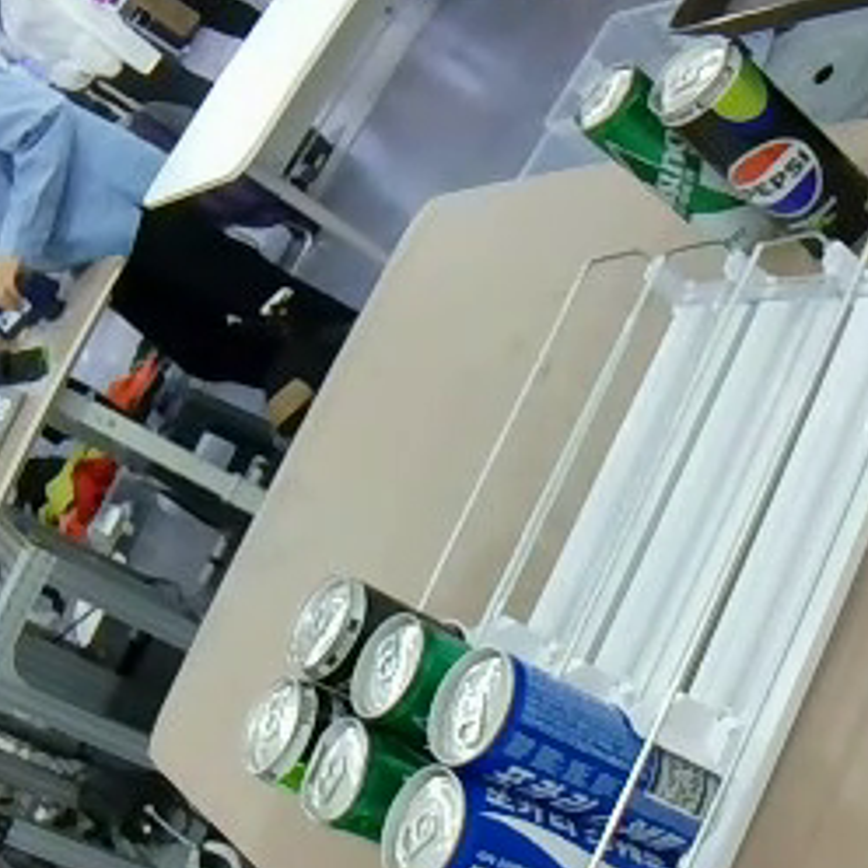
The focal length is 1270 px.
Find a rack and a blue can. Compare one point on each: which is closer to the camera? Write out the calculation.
Rack: pixel (684, 558), depth: about 67.4 cm
Blue can: pixel (516, 729), depth: about 50.4 cm
Depths: 50.4 < 67.4
Answer: blue can
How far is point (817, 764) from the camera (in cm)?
55.6
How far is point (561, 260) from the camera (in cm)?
92.8
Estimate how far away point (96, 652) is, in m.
3.075
